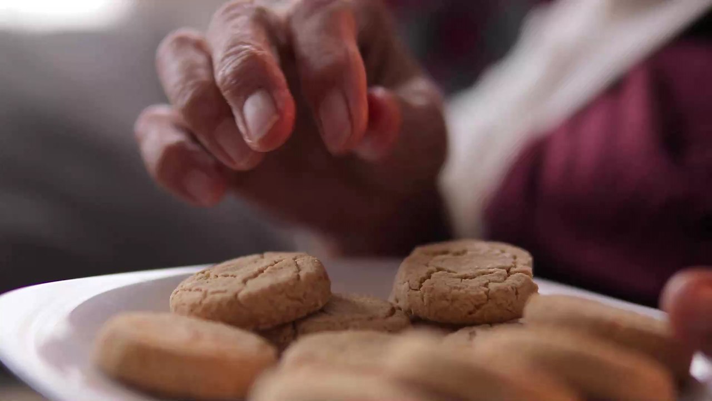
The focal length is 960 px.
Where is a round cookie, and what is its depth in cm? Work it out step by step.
Pixel: (182, 355)
Edge pixels: (96, 345), (272, 364)
Apparent size = sqrt((272 - 96)^2 + (364 - 345)^2) = 177 px
Real size ≈ 4.8 cm
Depth = focal length * real size / apparent size = 960 * 4.8 / 177 = 26.0 cm
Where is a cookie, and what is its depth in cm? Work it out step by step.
Pixel: (581, 362)
Edge pixels: (480, 335), (673, 387)
Apparent size = sqrt((673 - 480)^2 + (387 - 335)^2) = 200 px
Real size ≈ 5.2 cm
Depth = focal length * real size / apparent size = 960 * 5.2 / 200 = 25.0 cm
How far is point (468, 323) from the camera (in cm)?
30.5
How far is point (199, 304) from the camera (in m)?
0.29
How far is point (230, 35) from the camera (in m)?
0.35
